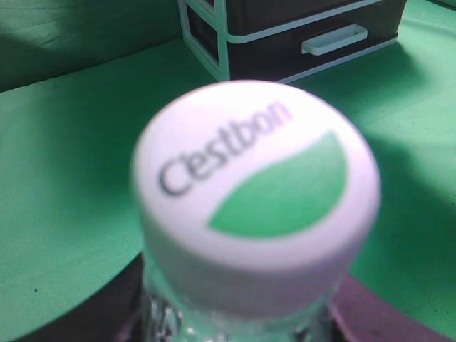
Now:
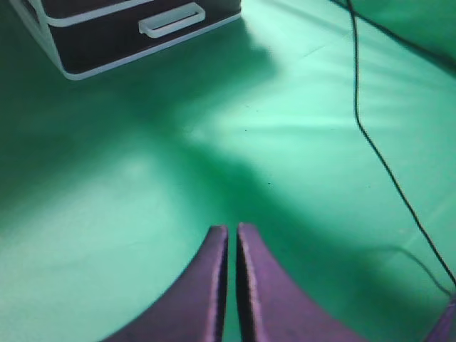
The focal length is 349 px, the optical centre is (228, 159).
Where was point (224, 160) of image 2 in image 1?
[397, 173]
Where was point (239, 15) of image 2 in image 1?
[395, 40]
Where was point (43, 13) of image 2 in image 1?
[225, 32]
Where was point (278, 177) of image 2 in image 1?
out of view
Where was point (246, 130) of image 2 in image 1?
[419, 145]
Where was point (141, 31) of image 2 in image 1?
[304, 52]
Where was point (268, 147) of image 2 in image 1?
[450, 163]
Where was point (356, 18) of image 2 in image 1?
out of view
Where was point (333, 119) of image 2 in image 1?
out of view
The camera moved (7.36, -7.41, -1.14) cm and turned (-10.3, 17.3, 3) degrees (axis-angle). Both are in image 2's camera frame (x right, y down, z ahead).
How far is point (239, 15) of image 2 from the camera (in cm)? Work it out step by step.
Same point in image 1: (395, 40)
Lens distortion: small
With the camera's turn undone = (395, 40) rotated by (10.3, -17.3, -3) degrees = (279, -27)
Disparity in y = -27 - 15 = -42 px
Pixels from centre = -27 - 159 = -186 px
Depth = (focal length * move down - pixels from centre * move ahead) / disparity = (349 * (-7.41) - (-186) * (-1.14)) / (-42) = (-2586.09 - 212.04) / (-42) = -2798.13 / (-42) = 66.6 cm
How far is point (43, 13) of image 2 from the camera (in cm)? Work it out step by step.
Same point in image 1: (225, 32)
Lens distortion: small
With the camera's turn undone = (225, 32) rotated by (10.3, -17.3, -3) degrees = (101, -52)
Disparity in y = -52 - 13 = -65 px
Pixels from centre = -52 - 159 = -211 px
Depth = (focal length * move down - pixels from centre * move ahead) / disparity = (349 * (-7.41) - (-211) * (-1.14)) / (-65) = (-2586.09 - 240.54) / (-65) = -2826.63 / (-65) = 43.5 cm
